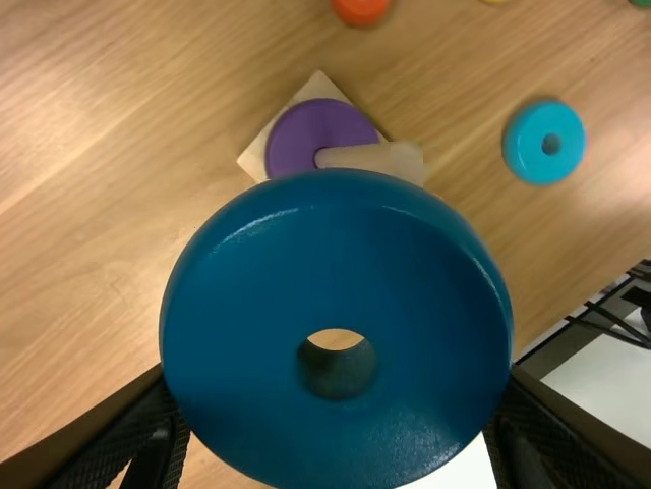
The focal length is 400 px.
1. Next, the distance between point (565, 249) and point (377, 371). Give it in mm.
I get 332 mm.
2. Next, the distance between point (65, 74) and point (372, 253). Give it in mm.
I get 287 mm.
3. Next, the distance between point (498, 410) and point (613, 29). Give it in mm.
I get 364 mm.
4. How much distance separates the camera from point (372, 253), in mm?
Approximately 64 mm.
